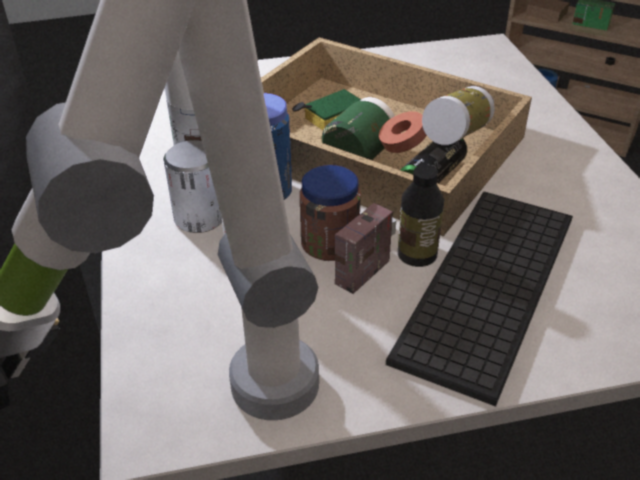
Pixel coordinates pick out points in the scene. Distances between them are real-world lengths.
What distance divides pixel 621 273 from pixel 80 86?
74.4cm

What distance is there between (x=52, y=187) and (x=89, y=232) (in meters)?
0.04

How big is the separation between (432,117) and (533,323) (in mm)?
329

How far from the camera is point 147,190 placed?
499 mm

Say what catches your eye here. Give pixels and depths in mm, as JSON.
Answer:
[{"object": "bottle", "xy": [457, 115], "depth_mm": 1035}]

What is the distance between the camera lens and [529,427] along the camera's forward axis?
186.8cm

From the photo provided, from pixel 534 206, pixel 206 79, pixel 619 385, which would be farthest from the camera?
pixel 534 206

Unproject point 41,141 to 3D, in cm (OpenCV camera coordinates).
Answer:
(-18.7, -6.6, 50.2)

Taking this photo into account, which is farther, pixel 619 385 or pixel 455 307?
pixel 455 307

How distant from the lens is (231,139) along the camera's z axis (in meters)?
0.58

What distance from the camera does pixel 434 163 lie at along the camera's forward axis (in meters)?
1.06

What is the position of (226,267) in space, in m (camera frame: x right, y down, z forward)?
(-0.090, 0.026, 0.715)

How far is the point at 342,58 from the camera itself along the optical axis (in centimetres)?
132.3

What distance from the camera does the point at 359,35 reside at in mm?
3594

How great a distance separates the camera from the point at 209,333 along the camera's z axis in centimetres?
89.5

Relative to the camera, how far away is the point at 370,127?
3.621ft

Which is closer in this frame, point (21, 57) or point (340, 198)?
point (340, 198)

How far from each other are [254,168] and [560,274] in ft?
1.72
